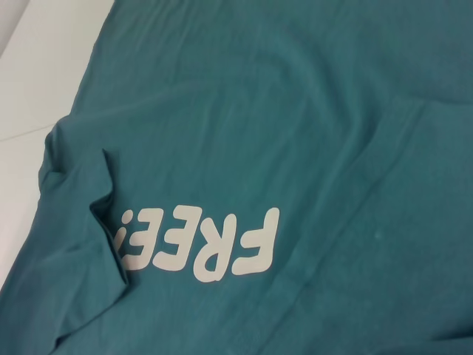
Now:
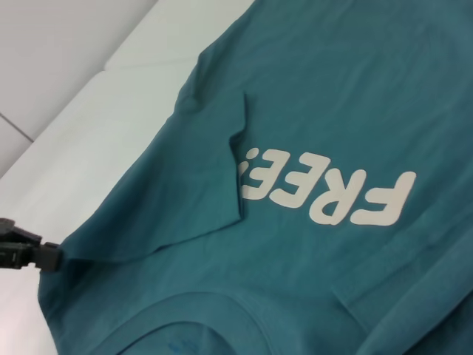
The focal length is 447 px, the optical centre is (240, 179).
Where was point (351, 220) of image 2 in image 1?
[233, 272]
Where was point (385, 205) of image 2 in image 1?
[259, 248]
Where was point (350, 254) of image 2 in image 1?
[239, 309]
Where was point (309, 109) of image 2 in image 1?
[171, 157]
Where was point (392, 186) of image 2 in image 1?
[262, 226]
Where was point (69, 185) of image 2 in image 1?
out of view
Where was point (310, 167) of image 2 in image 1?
[185, 221]
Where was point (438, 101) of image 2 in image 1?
[282, 128]
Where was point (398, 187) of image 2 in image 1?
[267, 226]
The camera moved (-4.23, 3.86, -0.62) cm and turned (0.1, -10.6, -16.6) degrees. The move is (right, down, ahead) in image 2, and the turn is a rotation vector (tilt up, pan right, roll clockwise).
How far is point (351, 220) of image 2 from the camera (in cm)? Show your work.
Match in image 1: (233, 272)
Lens distortion: small
Corrected for the turn = (233, 272) rotated by (-0.1, 10.6, 16.6) degrees = (288, 280)
Disparity in x = 288 - 351 = -63 px
Pixels from centre = 288 - 240 = 48 px
Depth = (focal length * move right - pixels from centre * move ahead) / disparity = (447 * (-4.23) - 48 * (-0.62)) / (-63) = (-1890.81 - (-29.76)) / (-63) = -1861.05 / (-63) = 29.5 cm
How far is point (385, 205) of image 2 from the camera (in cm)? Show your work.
Match in image 1: (259, 248)
Lens distortion: small
Corrected for the turn = (259, 248) rotated by (-0.1, 10.6, 16.6) degrees = (321, 265)
Disparity in x = 321 - 385 = -64 px
Pixels from centre = 321 - 240 = 81 px
Depth = (focal length * move right - pixels from centre * move ahead) / disparity = (447 * (-4.23) - 81 * (-0.62)) / (-64) = (-1890.81 - (-50.22)) / (-64) = -1840.59 / (-64) = 28.8 cm
